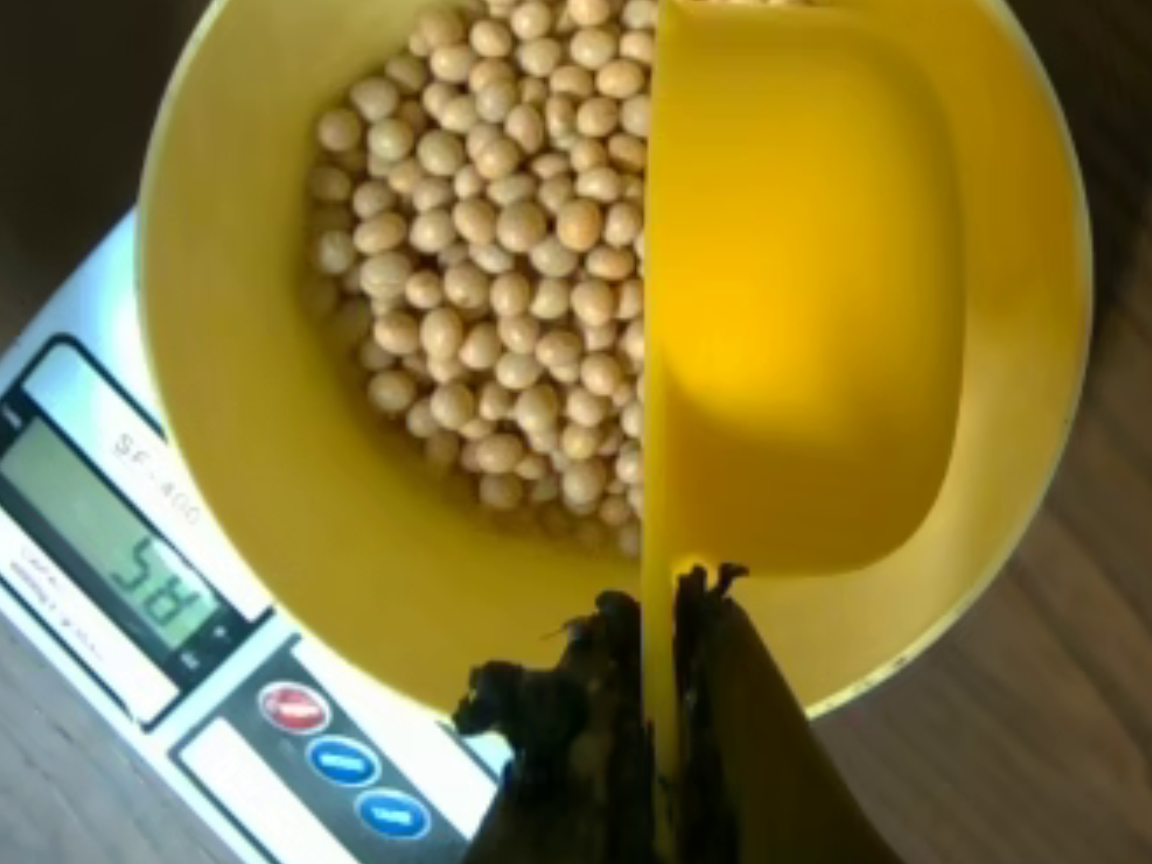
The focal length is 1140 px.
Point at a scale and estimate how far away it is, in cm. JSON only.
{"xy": [323, 771], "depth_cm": 22.7}
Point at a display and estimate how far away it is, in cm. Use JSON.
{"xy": [89, 515], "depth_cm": 22.5}
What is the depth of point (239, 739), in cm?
22.9
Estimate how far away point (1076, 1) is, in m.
0.207
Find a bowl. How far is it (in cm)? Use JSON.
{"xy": [421, 592], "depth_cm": 16.6}
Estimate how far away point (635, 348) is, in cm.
17.0
